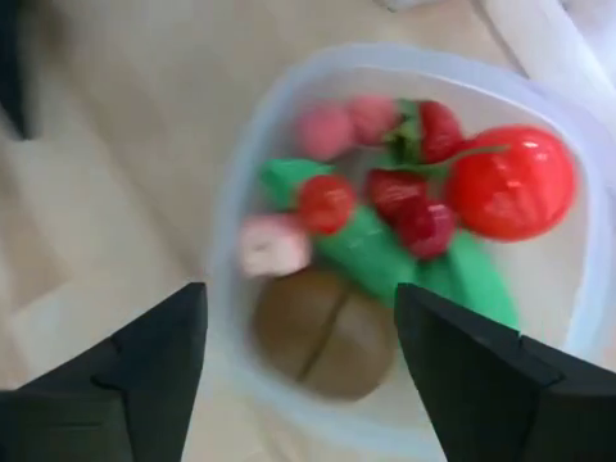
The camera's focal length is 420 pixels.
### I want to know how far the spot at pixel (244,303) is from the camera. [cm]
Roughly 20.9 cm

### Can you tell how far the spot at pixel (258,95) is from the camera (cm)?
Roughly 21.6 cm

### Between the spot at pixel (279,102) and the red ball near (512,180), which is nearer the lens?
The red ball near (512,180)

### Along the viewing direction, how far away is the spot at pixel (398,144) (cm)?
Roughly 19.2 cm

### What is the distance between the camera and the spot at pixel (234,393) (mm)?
Roughly 207 mm

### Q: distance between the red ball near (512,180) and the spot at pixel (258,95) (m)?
Roughly 0.126 m

